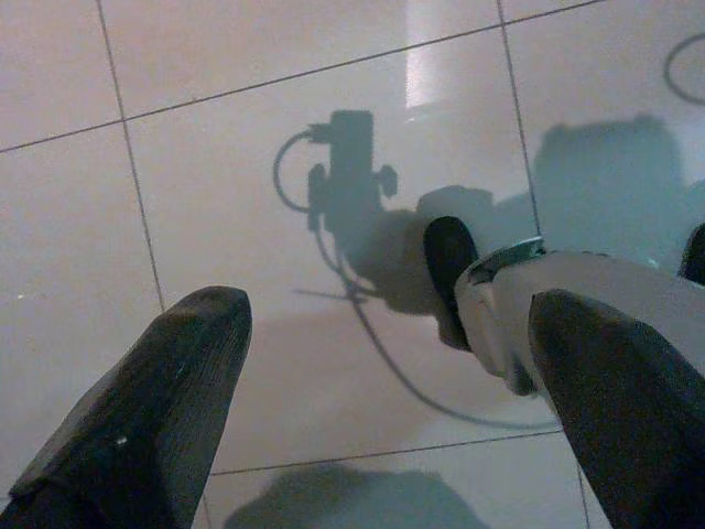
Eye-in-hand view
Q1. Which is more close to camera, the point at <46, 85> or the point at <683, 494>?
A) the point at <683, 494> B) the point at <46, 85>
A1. A) the point at <683, 494>

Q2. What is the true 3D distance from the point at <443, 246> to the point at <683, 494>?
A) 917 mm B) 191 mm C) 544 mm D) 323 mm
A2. C) 544 mm

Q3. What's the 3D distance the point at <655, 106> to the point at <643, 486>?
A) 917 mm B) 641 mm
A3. B) 641 mm

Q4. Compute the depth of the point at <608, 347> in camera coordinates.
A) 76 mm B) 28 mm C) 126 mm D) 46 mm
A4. A) 76 mm

